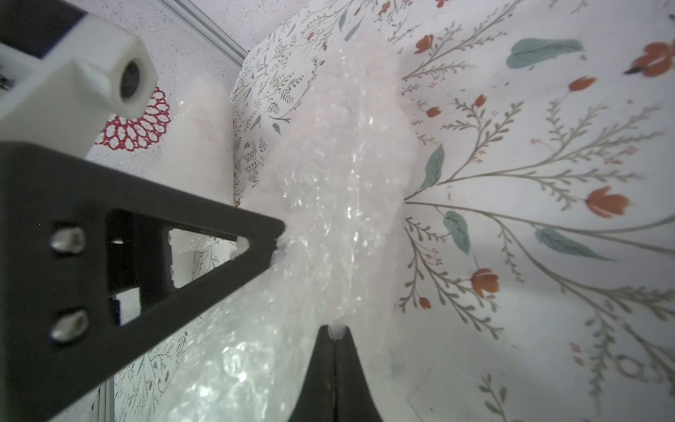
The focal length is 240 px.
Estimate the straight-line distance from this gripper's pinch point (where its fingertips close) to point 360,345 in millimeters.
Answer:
42

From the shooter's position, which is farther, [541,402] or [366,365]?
[366,365]

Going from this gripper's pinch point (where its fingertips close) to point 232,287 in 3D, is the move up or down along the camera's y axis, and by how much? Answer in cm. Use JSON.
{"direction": "up", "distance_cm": 2.1}

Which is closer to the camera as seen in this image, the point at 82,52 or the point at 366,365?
the point at 82,52

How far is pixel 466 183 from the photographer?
0.431 feet

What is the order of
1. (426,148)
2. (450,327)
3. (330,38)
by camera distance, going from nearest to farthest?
(450,327) → (426,148) → (330,38)

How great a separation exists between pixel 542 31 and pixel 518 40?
0.01 metres

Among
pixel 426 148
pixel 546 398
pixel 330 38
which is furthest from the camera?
pixel 330 38

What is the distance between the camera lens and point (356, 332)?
0.13m

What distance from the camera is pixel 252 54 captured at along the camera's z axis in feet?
1.75

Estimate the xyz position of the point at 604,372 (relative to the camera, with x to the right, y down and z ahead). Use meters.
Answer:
(0.092, 0.053, 0.080)

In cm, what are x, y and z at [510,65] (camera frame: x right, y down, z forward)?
(10.2, -7.6, 13.6)

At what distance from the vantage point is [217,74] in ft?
1.98

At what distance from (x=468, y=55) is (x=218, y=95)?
1.352 ft

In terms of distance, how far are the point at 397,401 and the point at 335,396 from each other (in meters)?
0.08

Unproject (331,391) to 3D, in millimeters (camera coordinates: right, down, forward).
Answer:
(-1, 47, 64)

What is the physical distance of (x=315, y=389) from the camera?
6.4 cm

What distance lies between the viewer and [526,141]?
0.12 m

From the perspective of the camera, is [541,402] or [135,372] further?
[135,372]

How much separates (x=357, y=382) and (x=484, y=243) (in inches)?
3.51

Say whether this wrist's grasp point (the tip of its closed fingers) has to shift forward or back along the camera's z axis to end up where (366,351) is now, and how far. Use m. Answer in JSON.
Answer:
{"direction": "forward", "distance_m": 0.036}

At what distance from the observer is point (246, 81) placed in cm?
49.6

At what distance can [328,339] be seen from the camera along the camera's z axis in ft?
0.28

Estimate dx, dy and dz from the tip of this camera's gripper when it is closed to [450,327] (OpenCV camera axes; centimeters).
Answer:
(5.6, 0.4, 1.9)

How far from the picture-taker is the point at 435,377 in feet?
0.37

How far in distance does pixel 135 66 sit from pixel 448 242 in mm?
172

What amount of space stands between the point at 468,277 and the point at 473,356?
0.105 ft
